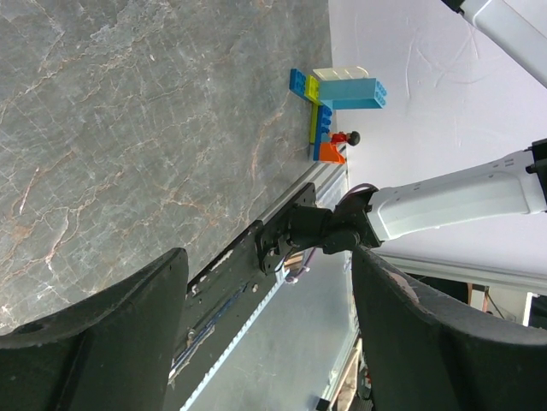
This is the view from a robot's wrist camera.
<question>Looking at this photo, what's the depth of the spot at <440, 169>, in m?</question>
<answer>It's 0.75 m away.</answer>
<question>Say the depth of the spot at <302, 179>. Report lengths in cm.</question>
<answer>Looks like 64 cm.</answer>
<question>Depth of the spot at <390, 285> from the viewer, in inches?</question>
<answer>Maybe 4 in.</answer>
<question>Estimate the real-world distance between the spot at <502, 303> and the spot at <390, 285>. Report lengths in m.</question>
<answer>Best guess: 0.97 m.</answer>
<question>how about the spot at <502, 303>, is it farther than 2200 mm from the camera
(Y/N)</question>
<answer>N</answer>
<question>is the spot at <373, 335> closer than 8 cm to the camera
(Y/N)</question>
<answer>N</answer>
